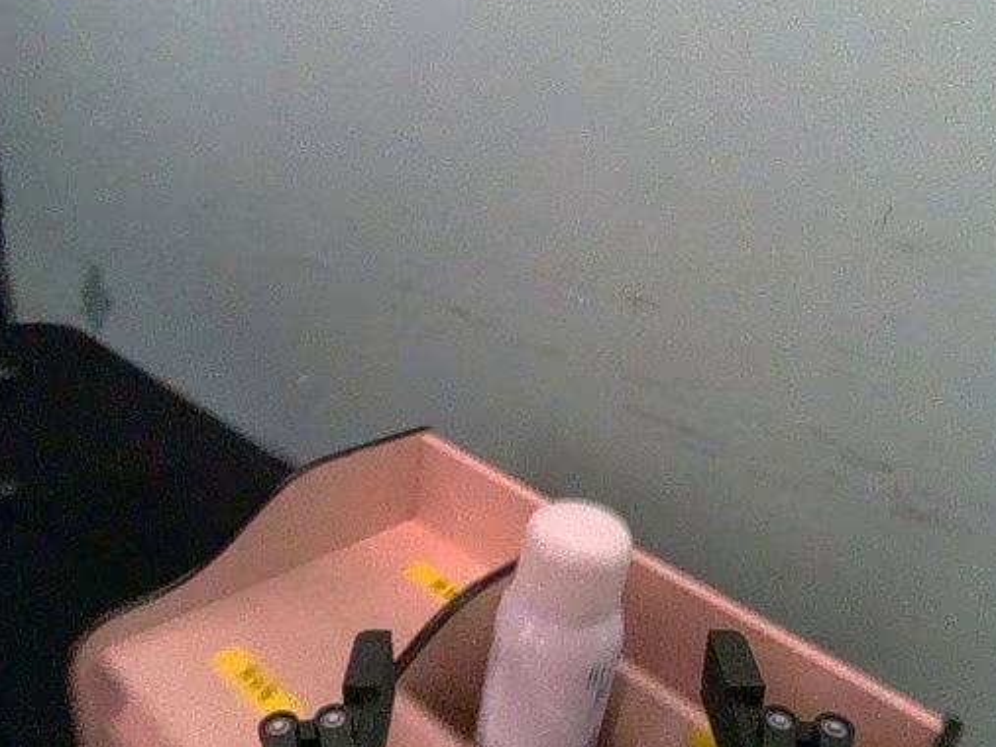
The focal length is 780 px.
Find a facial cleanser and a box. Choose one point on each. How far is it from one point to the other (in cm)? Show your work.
Facial cleanser: at (554, 643), depth ≈ 24.5 cm
Box: at (283, 628), depth ≈ 34.0 cm
Offset in the image plane ≈ 11.7 cm
Depth offset = 34.0 − 24.5 = 9.5 cm
Total distance = √(offset in the image plane² + depth offset²) = √(11.7² + 9.5²) = 15.1 cm
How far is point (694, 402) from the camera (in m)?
0.398
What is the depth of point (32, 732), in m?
0.368
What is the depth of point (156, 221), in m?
0.683
